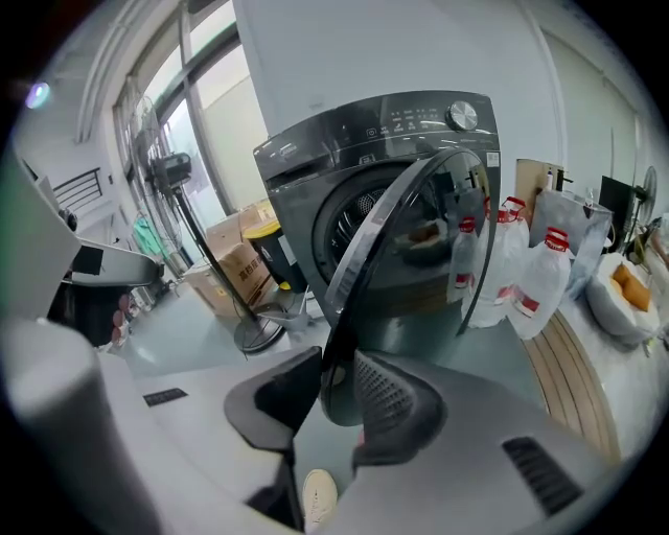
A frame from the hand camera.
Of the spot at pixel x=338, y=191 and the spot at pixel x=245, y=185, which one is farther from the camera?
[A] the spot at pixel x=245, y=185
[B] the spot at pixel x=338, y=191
A
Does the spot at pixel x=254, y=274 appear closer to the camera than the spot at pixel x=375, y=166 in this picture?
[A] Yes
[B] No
B
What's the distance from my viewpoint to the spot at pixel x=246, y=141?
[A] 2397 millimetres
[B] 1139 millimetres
B
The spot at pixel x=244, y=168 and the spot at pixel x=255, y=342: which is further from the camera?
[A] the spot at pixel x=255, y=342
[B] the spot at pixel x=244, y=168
B
